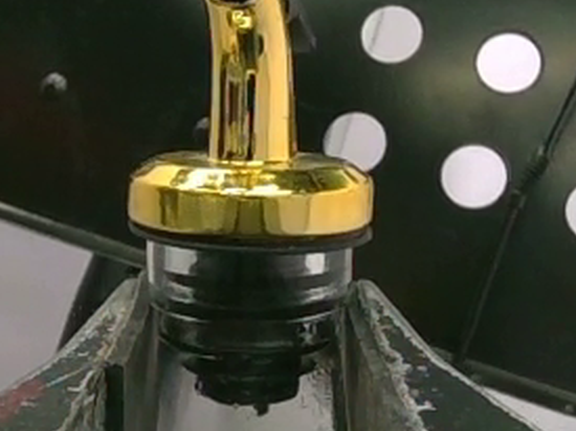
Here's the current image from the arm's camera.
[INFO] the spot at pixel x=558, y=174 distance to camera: 306 millimetres
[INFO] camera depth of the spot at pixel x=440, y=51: 322 millimetres
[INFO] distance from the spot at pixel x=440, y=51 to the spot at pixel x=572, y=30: 46 millimetres
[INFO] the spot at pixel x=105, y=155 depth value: 335 millimetres
